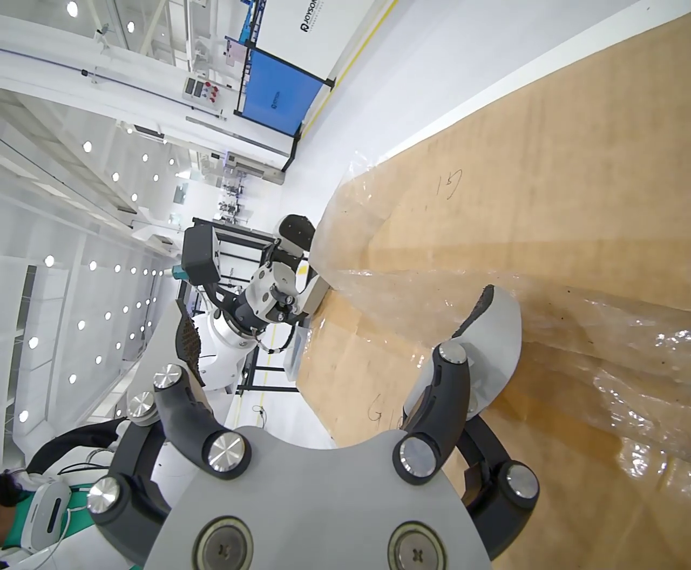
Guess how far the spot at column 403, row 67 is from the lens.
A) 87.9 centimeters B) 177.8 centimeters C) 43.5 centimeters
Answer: B)
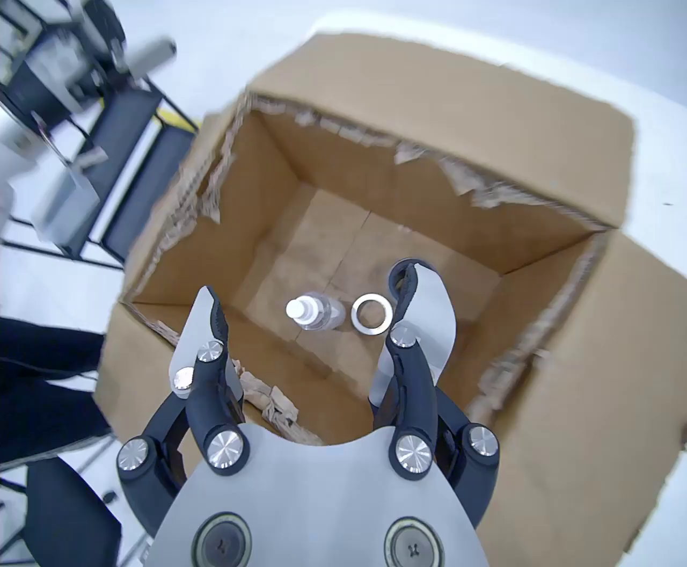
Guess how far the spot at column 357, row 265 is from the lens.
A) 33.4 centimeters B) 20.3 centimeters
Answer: A)
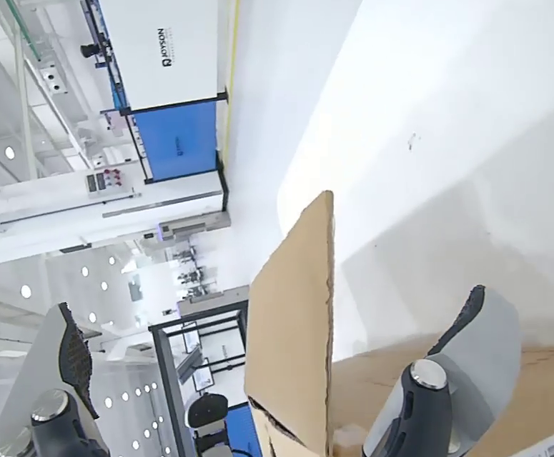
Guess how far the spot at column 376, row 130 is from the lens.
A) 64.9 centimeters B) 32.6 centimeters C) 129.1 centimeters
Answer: B)
